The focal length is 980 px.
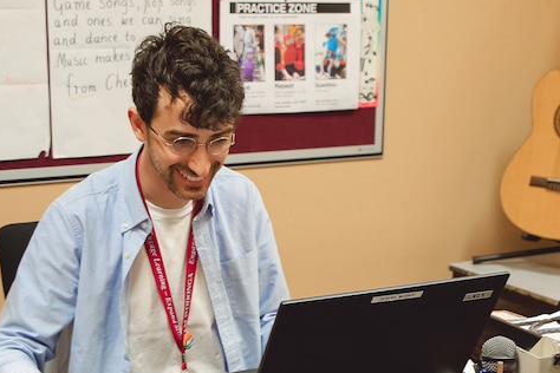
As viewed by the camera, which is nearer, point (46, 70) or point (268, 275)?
point (268, 275)

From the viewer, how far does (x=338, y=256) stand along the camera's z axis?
3.35 meters

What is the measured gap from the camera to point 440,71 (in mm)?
3458

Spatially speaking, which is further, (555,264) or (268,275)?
(555,264)

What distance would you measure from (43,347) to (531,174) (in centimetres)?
198

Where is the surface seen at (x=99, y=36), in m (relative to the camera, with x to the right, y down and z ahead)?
(-0.51, -0.42, 2.80)

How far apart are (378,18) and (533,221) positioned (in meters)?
0.85

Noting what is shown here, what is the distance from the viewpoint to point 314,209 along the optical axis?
3273 mm

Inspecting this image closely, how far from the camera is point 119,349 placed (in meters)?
1.93

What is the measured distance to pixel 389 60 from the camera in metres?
3.34

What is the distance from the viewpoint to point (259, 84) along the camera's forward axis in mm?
3083

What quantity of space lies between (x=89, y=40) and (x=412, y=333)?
1.66 metres

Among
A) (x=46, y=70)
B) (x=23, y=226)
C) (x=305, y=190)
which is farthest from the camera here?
(x=305, y=190)

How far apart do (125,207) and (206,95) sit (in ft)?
1.03

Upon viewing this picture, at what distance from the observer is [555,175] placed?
128 inches

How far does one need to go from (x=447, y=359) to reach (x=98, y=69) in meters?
1.62

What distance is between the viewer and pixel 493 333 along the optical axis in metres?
1.76

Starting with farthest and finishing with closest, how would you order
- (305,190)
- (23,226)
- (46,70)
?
(305,190), (46,70), (23,226)

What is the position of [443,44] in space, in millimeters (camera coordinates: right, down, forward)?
(574, -499, 3449)

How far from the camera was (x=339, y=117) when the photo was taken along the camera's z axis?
3.26 meters

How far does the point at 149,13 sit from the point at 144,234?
43.2 inches

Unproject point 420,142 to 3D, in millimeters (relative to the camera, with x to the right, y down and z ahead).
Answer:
(495, -156, 3463)

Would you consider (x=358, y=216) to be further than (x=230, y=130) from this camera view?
Yes
